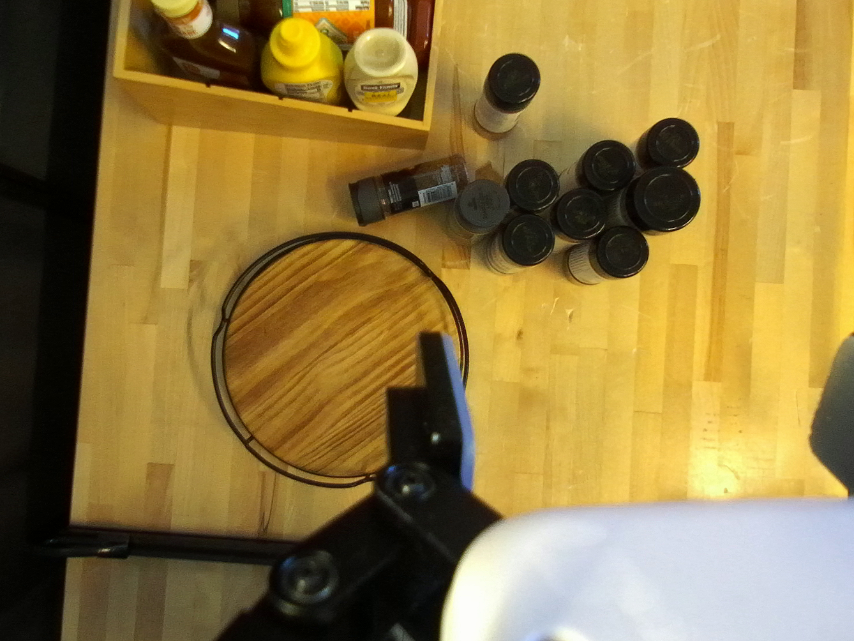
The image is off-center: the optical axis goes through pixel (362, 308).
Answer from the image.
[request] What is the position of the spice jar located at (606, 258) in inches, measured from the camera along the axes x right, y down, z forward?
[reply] (8.1, -1.7, 22.2)
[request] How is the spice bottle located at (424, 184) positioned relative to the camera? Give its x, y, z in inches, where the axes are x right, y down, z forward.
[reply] (2.3, -4.6, 24.9)
